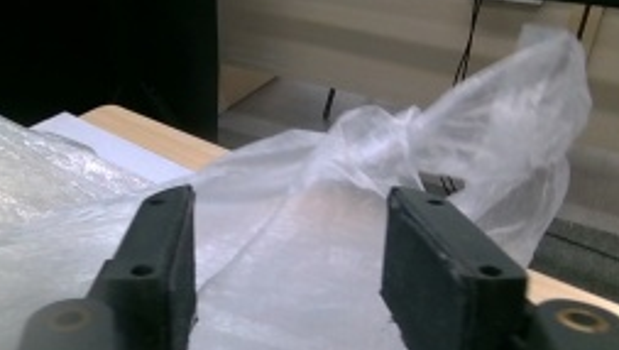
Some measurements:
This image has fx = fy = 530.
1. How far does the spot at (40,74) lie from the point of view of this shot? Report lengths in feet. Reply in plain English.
Estimated at 5.1 ft.
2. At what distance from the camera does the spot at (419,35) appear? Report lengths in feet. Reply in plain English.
5.0 ft or so.
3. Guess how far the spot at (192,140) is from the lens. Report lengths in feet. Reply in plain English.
I'd say 2.3 ft.
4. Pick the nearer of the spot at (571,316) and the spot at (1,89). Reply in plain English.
The spot at (571,316) is in front.
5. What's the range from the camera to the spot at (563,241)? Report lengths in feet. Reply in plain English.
The spot at (563,241) sits about 5.0 ft away.
